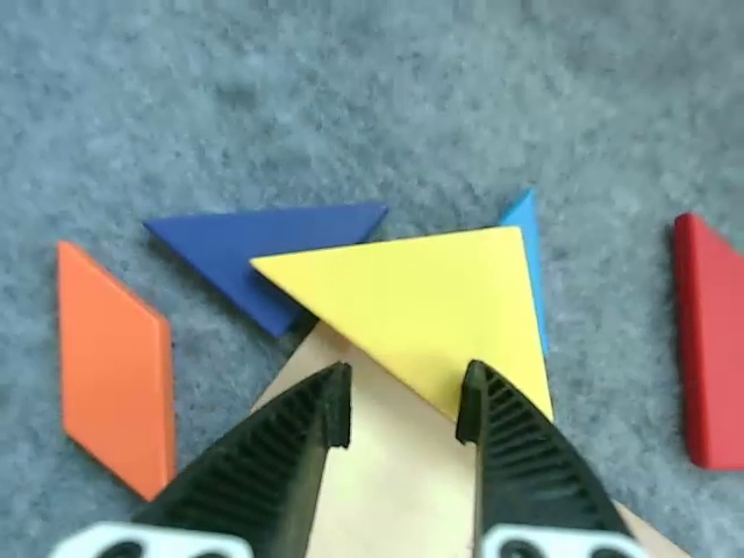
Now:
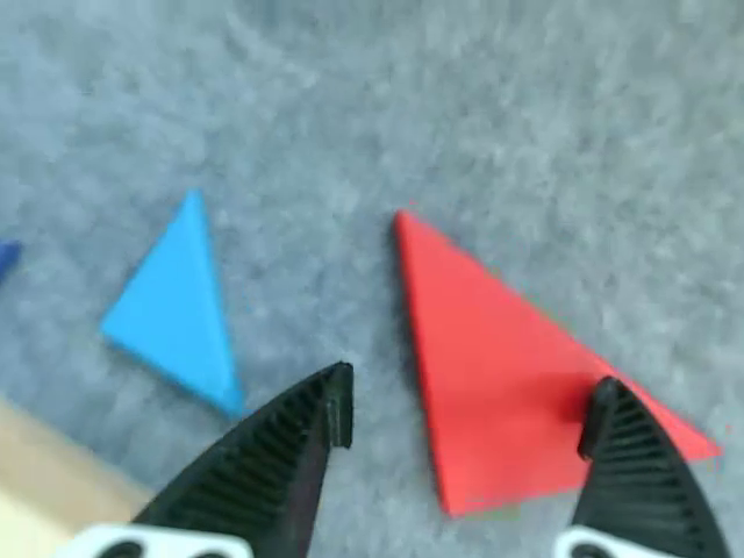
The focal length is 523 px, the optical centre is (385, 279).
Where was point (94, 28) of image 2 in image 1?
[455, 63]
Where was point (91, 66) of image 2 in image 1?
[450, 90]
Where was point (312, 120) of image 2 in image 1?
[608, 142]
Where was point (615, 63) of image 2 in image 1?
out of view
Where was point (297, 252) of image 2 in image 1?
[590, 240]
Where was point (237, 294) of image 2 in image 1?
[543, 268]
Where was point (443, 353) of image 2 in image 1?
[717, 330]
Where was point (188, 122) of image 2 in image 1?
[516, 136]
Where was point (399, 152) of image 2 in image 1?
[674, 173]
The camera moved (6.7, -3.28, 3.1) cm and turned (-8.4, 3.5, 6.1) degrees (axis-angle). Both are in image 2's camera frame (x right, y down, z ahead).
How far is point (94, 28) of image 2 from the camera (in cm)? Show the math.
Same point in image 1: (455, 63)
Lens distortion: small
Corrected for the turn = (455, 63) rotated by (8.4, -3.5, -6.1) degrees = (398, -37)
Disparity in x = 398 - 94 = 304 px
Pixels from centre = 398 - 385 = 13 px
Depth = (focal length * move right - pixels from centre * move ahead) / disparity = (523 * 6.7 - 13 * 3.1) / 304 = (3504.1 - 40.3) / 304 = 3463.8 / 304 = 11.4 cm
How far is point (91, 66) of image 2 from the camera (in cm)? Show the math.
Same point in image 1: (450, 90)
Lens distortion: small
Corrected for the turn = (450, 90) rotated by (8.4, -3.5, -6.1) degrees = (395, -6)
Disparity in x = 395 - 91 = 304 px
Pixels from centre = 395 - 385 = 10 px
Depth = (focal length * move right - pixels from centre * move ahead) / disparity = (523 * 6.7 - 10 * 3.1) / 304 = (3504.1 - 31) / 304 = 3473.1 / 304 = 11.4 cm
